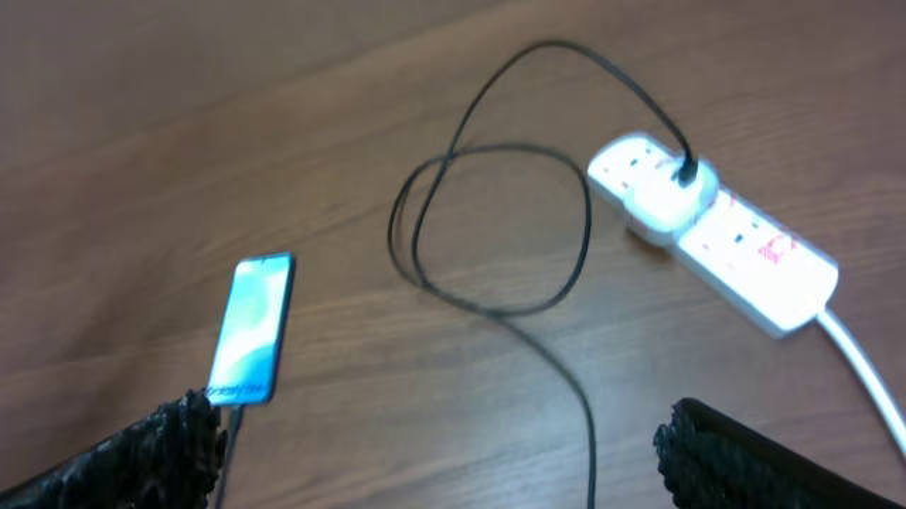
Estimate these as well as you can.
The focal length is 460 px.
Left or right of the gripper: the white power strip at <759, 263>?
Right
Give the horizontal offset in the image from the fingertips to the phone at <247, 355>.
Left by 20 cm
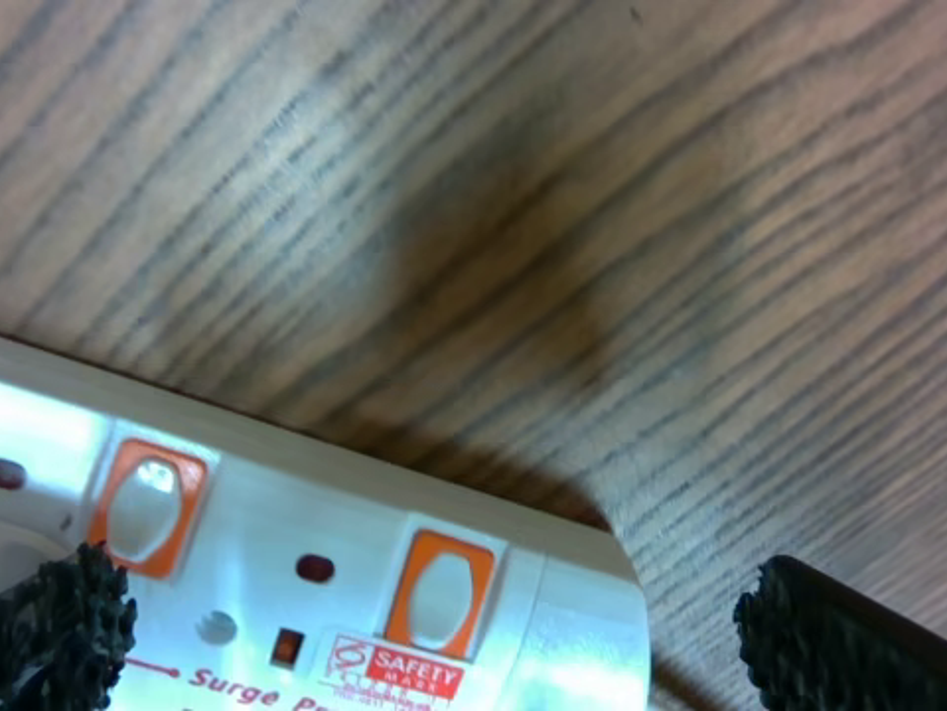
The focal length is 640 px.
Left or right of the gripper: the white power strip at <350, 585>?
Left
